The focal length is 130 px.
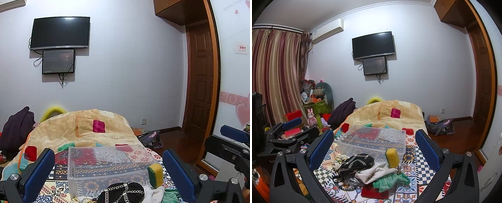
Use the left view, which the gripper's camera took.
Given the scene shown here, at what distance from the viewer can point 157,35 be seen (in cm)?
190.1

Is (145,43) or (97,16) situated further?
(145,43)

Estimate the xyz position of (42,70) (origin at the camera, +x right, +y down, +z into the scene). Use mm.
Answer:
(-934, -381, 1247)

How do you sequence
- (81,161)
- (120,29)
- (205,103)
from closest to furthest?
(81,161) < (120,29) < (205,103)

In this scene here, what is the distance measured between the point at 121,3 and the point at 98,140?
1.932 metres

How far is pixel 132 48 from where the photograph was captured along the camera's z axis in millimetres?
1754

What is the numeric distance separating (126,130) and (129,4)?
1873mm

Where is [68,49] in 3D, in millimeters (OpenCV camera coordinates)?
(-648, -642, 1351)

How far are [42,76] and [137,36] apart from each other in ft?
4.686

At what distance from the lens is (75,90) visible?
1.528 metres

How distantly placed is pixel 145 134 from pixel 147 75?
0.880 metres

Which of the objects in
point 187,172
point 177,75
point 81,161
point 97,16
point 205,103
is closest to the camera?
point 187,172

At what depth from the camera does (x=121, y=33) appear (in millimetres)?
1649

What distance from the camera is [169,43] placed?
2024mm

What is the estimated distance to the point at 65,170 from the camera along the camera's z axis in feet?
1.141

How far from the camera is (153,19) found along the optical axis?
1.828 metres

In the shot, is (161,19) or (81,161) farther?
(161,19)

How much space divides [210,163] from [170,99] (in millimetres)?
1310

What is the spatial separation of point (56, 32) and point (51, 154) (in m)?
1.621

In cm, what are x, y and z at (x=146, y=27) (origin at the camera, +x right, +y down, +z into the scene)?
(37.7, -117.2, 179.9)

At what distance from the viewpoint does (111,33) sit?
1.595m

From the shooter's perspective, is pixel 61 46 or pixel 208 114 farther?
pixel 208 114

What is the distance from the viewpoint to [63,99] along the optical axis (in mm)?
1481
